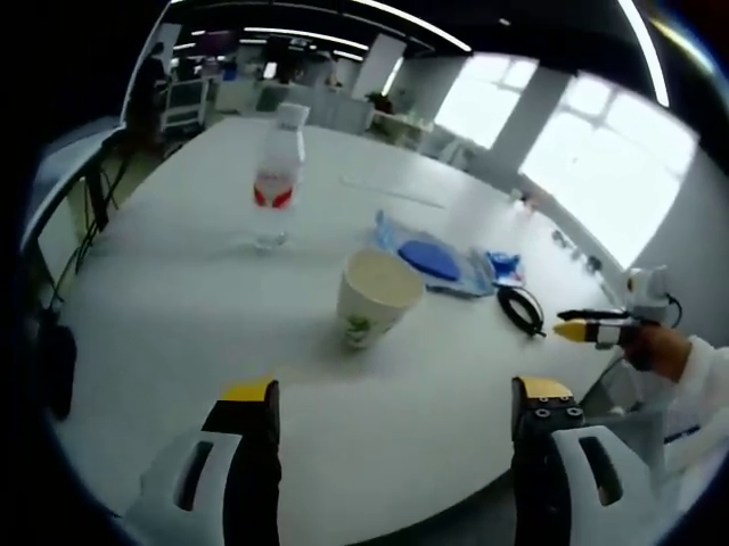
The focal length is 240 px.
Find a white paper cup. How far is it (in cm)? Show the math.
Pixel: (381, 287)
Edge pixels: (345, 270), (397, 323)
Size in the image = sqrt((397 - 345)**2 + (323 - 270)**2) = 74 px
Physical size ~ 6.3 cm
Distance = focal length * physical size / size in the image = 240 * 6.3 / 74 = 20.4 cm
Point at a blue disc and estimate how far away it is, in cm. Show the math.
Pixel: (428, 258)
Edge pixels: (403, 245), (459, 273)
Size in the image = sqrt((459 - 403)**2 + (273 - 245)**2) = 63 px
Physical size ~ 10.4 cm
Distance = focal length * physical size / size in the image = 240 * 10.4 / 63 = 39.6 cm
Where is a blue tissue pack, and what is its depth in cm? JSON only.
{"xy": [451, 272], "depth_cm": 38.5}
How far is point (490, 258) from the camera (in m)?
0.445
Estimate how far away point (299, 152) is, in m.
0.216
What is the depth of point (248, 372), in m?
0.173
